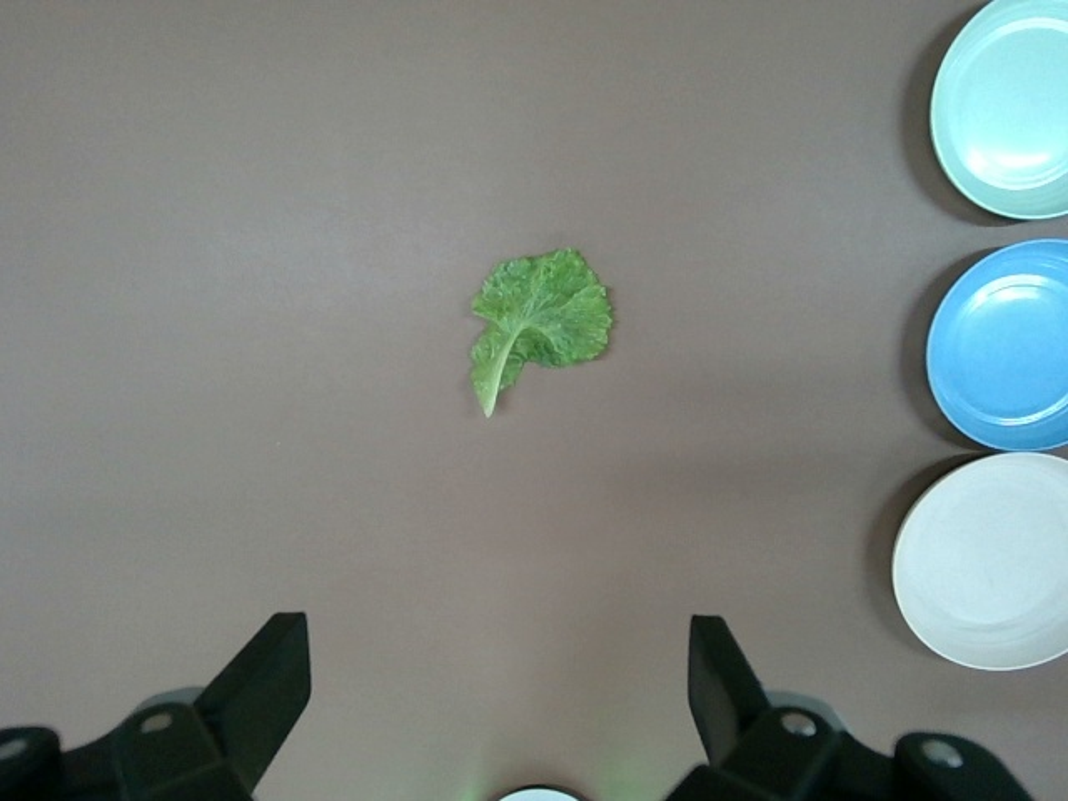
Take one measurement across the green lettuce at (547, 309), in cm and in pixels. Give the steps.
True span ≈ 14.1 cm
Edge pixels: (471, 352), (600, 281)
Span in the image = sqrt((600 - 471)^2 + (352 - 281)^2) = 147 px
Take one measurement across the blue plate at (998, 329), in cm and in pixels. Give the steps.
True span ≈ 18.6 cm
Edge pixels: (997, 252), (997, 448)
Span in the image = 448 - 252 = 196 px
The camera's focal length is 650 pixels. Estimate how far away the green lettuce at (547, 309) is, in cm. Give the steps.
Depth = focal length * true span / span in the image = 650 * 14.1 / 147 = 62.3 cm
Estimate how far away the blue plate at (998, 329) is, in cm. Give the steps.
Depth = focal length * true span / span in the image = 650 * 18.6 / 196 = 61.7 cm
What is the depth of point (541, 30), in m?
0.588
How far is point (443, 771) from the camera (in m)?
0.710
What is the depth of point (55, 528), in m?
0.677
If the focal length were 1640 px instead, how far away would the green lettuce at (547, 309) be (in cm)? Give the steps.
Depth = focal length * true span / span in the image = 1640 * 14.1 / 147 = 157.3 cm
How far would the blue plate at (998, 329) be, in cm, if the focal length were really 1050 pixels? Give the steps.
Depth = focal length * true span / span in the image = 1050 * 18.6 / 196 = 99.6 cm
